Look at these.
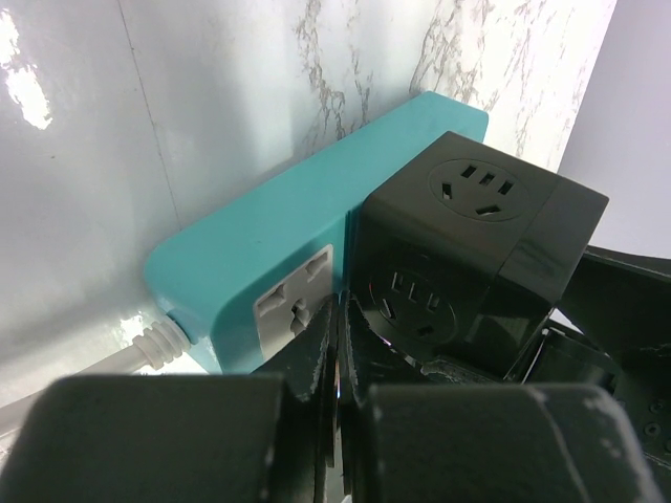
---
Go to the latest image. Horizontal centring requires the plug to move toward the left.
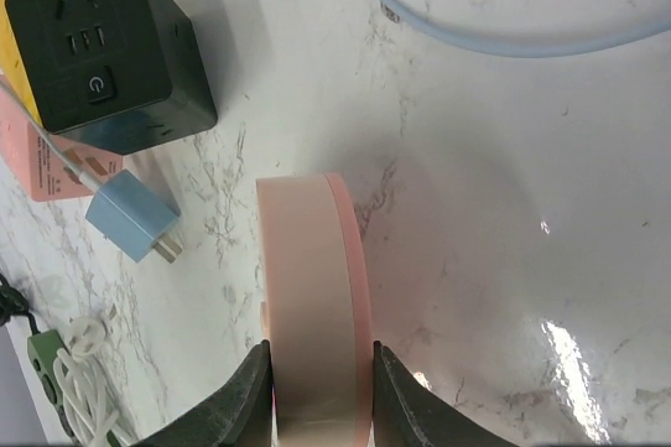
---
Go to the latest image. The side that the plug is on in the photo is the left.
